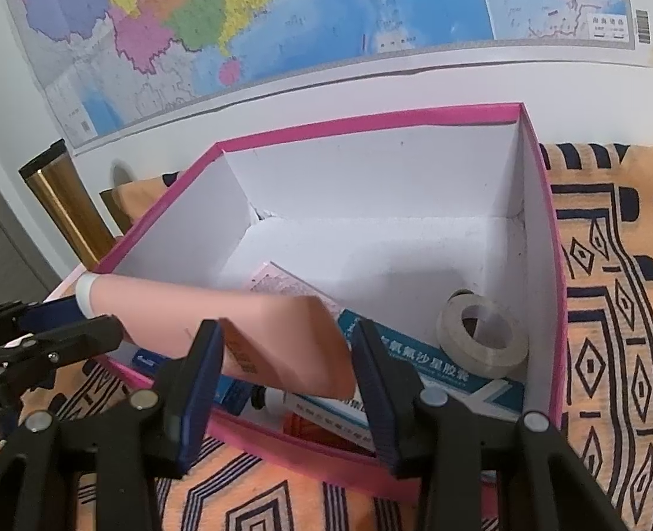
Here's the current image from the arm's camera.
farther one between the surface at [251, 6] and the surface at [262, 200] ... the surface at [262, 200]
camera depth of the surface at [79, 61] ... 41.7 centimetres
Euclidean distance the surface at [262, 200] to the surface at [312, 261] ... 10.3 centimetres
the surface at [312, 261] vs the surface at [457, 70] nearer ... the surface at [457, 70]
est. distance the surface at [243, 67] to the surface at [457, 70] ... 22.4 centimetres
